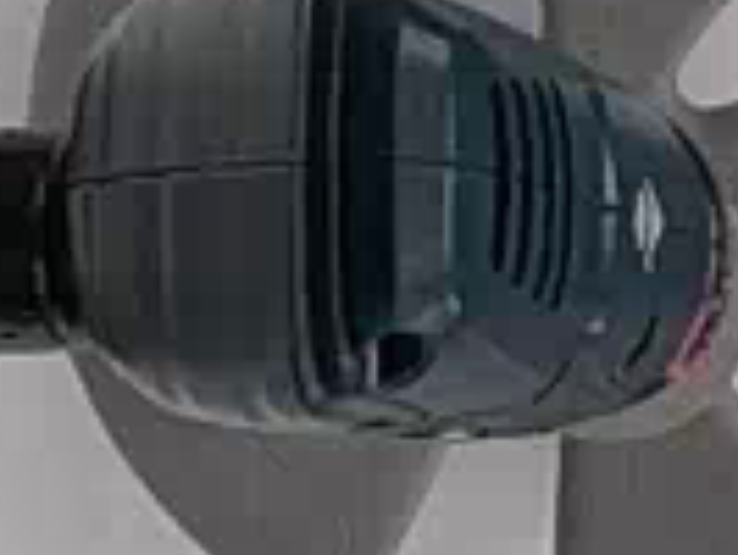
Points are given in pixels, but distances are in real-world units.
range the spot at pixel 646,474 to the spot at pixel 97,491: 20 centimeters
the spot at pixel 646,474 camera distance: 32 centimeters
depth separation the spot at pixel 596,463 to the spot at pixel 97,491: 11 centimeters
